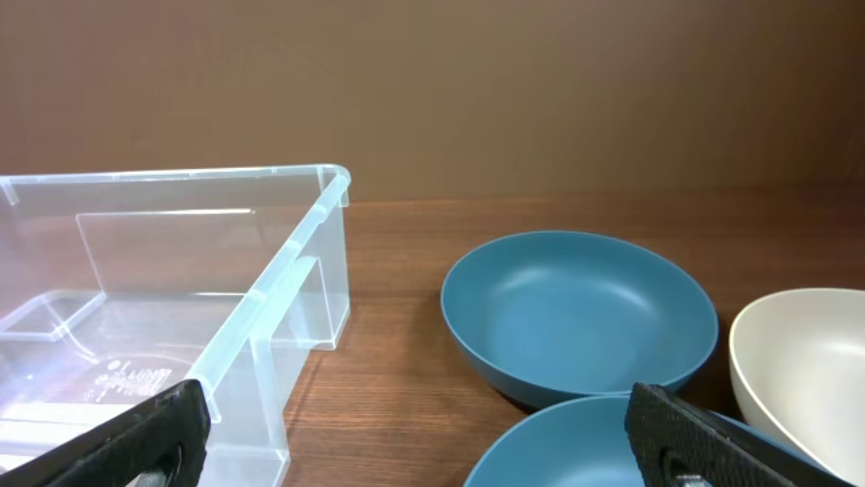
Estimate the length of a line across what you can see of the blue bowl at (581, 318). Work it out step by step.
Physical size ≈ 19.3 cm
Edge pixels: (452, 332), (706, 296)
Size in pixels = √((706 - 452)² + (332 - 296)²) = 257 px
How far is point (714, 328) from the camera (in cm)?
29.6
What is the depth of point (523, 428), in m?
0.237
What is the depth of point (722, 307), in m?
0.385
